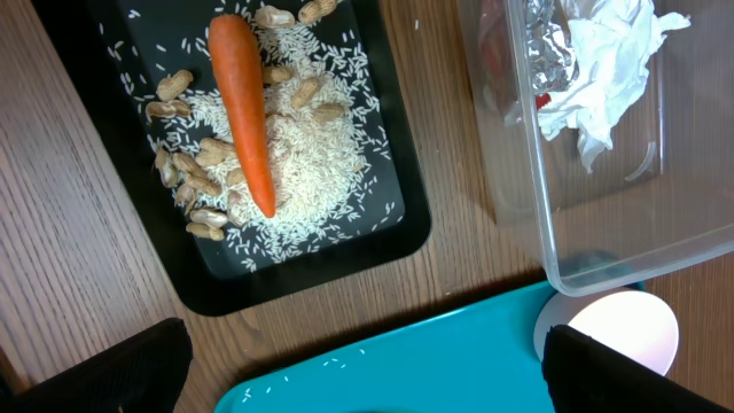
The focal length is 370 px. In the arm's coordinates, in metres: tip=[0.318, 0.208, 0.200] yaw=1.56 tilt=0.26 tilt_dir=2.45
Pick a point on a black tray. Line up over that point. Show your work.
Black tray: pixel (218, 288)
Where the gripper would land: (324, 186)
Gap right in the picture ≈ -0.084 m
Gap up in the picture ≈ -0.079 m
Picture right, in the arm's axes = (cos(yaw), sin(yaw)) = (cos(1.56), sin(1.56)) = (0.011, 1.000)
Picture up, in the arm's axes = (-sin(yaw), cos(yaw)) = (-1.000, 0.011)
Move = gap right · picture right + gap up · picture up = -0.084 · (0.011, 1.000) + (-0.079) · (-1.000, 0.011) = (0.078, -0.085) m
Goal = tip + move = (0.318, 0.208) + (0.078, -0.085) = (0.396, 0.123) m
Length of the move = √(0.078² + (-0.085)²) = 0.115 m
Lined up before the move (within 0.02 m)? 0.115 ≥ 0.02, so no
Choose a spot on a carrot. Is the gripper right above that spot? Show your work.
Carrot: pixel (233, 44)
Where the gripper would land: (324, 186)
Gap right in the picture ≈ -0.055 m
Gap up in the picture ≈ 0.095 m
Picture right, in the arm's axes = (cos(yaw), sin(yaw)) = (cos(1.56), sin(1.56)) = (0.011, 1.000)
Picture up, in the arm's axes = (-sin(yaw), cos(yaw)) = (-1.000, 0.011)
Move = gap right · picture right + gap up · picture up = -0.055 · (0.011, 1.000) + 0.095 · (-1.000, 0.011) = (-0.096, -0.054) m
Goal = tip + move = (0.318, 0.208) + (-0.096, -0.054) = (0.222, 0.154) m
Length of the move = √((-0.096)² + (-0.054)²) = 0.110 m
Lined up (within 0.02 m)? 0.110 ≥ 0.02, so no
